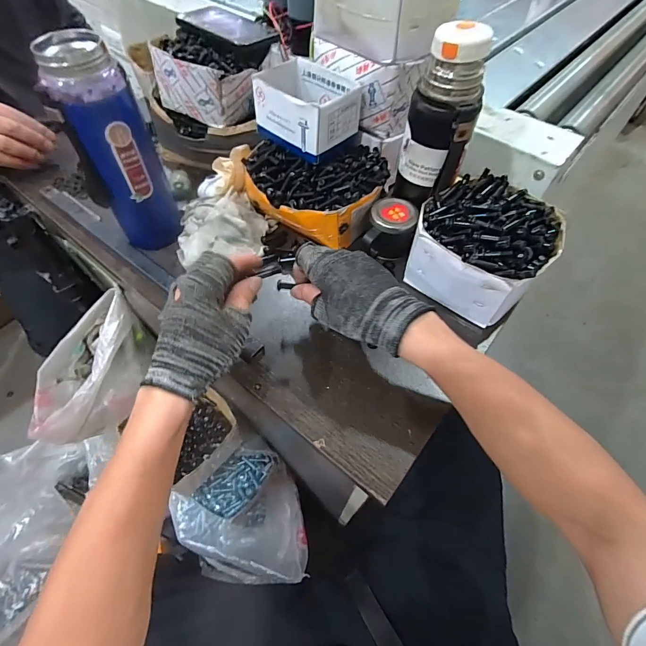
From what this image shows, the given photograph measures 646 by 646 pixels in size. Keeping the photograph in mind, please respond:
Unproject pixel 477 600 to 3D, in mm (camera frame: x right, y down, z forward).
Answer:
(186, 333, 431)

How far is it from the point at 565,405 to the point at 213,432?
1196 millimetres

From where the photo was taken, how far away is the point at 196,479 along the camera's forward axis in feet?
1.930

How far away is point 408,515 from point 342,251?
360mm

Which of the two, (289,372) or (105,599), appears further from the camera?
(289,372)

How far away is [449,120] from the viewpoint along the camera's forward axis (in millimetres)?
380

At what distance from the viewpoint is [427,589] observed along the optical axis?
0.431 metres

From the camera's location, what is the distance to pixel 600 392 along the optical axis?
116.8cm

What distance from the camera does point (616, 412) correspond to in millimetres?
1130

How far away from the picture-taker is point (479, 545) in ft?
1.513

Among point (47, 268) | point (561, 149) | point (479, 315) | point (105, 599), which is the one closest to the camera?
point (105, 599)

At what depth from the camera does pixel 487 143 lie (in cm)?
55.0

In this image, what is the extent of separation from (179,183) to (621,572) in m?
0.643

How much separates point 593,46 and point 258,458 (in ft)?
3.469

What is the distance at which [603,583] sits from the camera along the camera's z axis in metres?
0.272

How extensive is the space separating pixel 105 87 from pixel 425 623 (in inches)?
26.47

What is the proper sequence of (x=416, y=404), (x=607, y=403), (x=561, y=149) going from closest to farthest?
1. (x=416, y=404)
2. (x=561, y=149)
3. (x=607, y=403)

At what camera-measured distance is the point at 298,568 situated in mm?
551

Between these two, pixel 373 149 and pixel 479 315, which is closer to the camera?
pixel 479 315

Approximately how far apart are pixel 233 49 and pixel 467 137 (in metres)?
0.356

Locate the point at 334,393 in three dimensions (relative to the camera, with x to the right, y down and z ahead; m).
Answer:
(0.012, 0.075, 0.382)

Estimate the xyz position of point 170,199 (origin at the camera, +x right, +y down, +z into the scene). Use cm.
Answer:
(-20.3, -16.5, 47.9)

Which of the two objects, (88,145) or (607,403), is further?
(607,403)
